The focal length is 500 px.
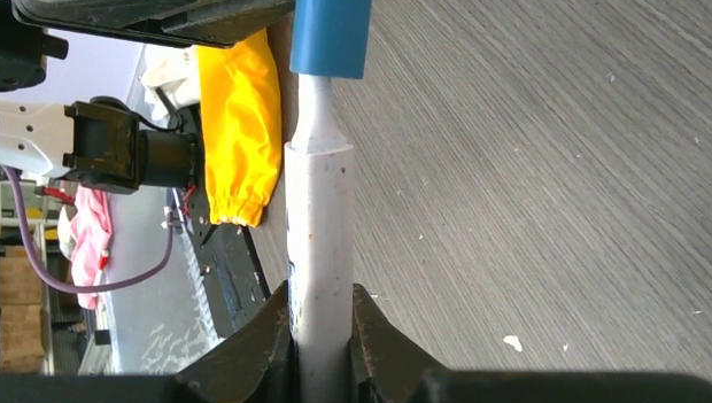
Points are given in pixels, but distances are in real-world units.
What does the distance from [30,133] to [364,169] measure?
310 mm

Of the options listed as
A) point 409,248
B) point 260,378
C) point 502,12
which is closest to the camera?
point 260,378

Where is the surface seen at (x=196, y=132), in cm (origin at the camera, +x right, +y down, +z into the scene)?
(-18.2, -7.8, 56.3)

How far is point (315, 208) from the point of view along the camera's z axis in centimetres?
8.7

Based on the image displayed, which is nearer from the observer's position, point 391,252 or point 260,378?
point 260,378

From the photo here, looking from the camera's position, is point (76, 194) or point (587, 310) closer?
point (587, 310)

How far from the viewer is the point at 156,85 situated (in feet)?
1.943

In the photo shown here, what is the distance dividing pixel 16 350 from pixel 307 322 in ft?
13.387

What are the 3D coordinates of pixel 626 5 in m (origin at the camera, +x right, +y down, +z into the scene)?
(0.116, -0.084, 0.223)

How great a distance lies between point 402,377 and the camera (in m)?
0.077

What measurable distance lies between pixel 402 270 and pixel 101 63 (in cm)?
67.5

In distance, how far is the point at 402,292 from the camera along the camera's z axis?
31.3 centimetres

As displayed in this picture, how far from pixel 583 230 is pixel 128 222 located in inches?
29.20

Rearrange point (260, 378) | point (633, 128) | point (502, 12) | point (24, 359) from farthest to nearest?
point (24, 359) > point (502, 12) > point (633, 128) > point (260, 378)

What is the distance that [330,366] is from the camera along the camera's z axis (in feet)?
0.309

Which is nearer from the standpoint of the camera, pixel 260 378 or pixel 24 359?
pixel 260 378

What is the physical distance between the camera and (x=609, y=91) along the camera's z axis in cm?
22.6

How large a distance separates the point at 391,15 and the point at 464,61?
0.077 metres

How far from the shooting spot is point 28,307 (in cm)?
343.4

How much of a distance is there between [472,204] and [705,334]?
0.120 meters

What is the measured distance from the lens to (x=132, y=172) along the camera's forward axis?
0.505m

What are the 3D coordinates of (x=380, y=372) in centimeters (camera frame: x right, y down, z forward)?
(0.4, 2.7, 7.9)

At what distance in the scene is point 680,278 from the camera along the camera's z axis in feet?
0.650
